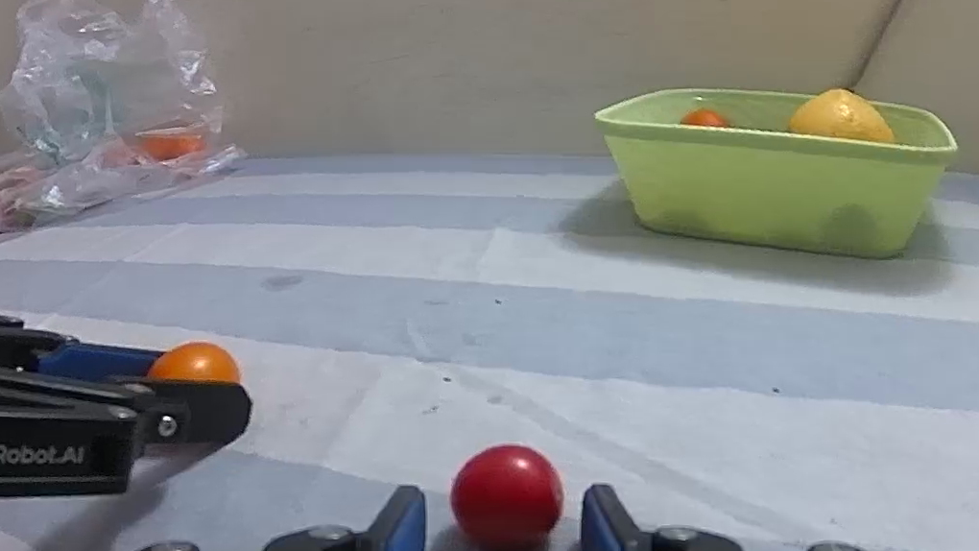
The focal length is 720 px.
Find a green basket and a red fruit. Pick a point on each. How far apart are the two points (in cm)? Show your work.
Green basket: pixel (781, 198), depth ≈ 29.9 cm
Red fruit: pixel (505, 495), depth ≈ 14.8 cm
Offset in the image plane ≈ 15.8 cm
Depth offset = 29.9 − 14.8 = 15.1 cm
Total distance = √(offset in the image plane² + depth offset²) = √(15.8² + 15.1²) = 21.9 cm
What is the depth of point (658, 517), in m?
0.174
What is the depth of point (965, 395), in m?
0.199
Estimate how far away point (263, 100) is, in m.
0.583
